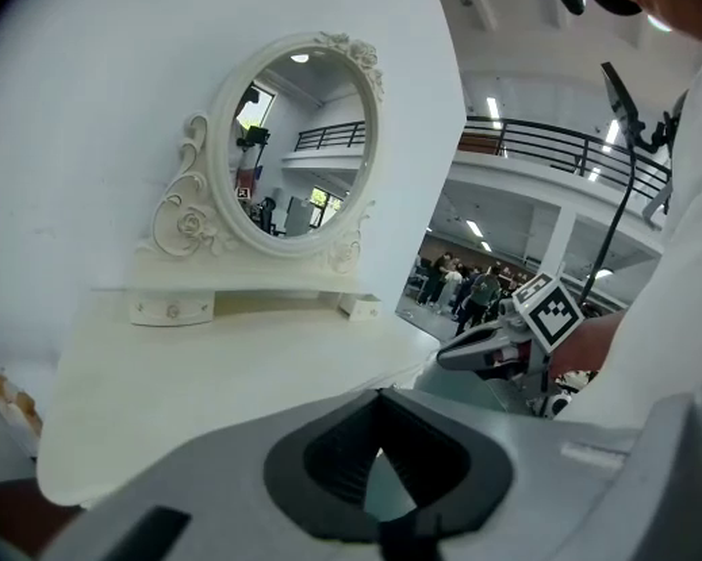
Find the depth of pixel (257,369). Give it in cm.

34.1 centimeters.

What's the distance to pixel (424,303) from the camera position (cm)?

504.7 centimeters.

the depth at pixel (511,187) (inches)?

92.3 inches.

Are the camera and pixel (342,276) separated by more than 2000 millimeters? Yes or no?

No.

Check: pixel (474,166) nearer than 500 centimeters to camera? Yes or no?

Yes.

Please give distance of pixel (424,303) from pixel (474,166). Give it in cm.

338.6 centimeters.

